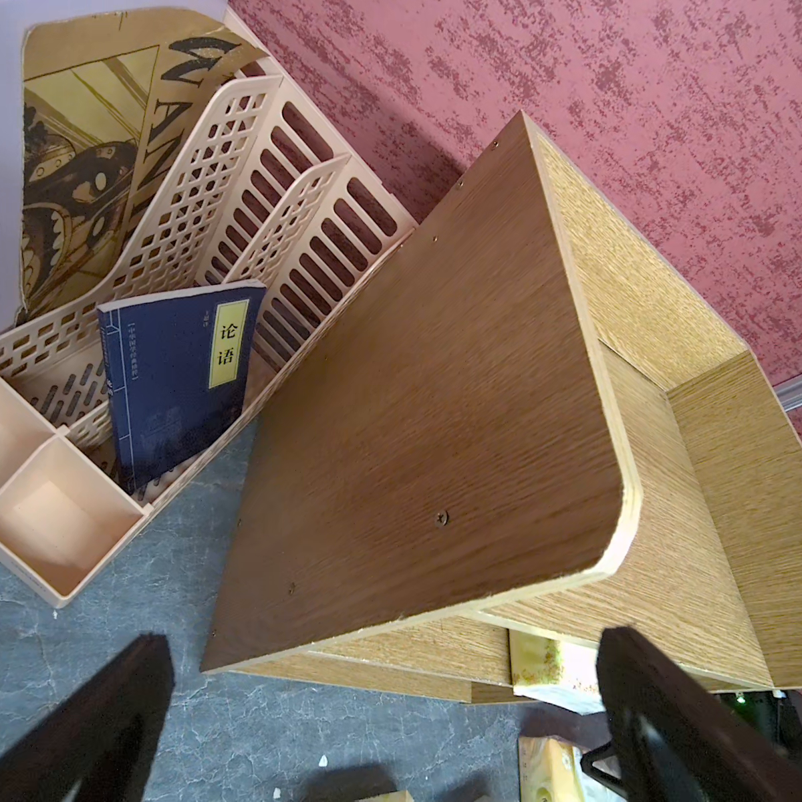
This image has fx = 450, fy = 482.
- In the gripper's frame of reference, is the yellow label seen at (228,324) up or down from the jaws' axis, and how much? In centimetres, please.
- 3.8 centimetres down.
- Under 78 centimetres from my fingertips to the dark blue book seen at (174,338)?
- Yes.
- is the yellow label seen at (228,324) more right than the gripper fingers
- No.
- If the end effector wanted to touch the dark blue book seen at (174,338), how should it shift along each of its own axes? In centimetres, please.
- 17.0 centimetres to the left, 3.6 centimetres down and 28.2 centimetres forward.
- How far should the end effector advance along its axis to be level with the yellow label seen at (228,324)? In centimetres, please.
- 31.9 centimetres.
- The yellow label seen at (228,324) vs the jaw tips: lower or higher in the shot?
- Higher.
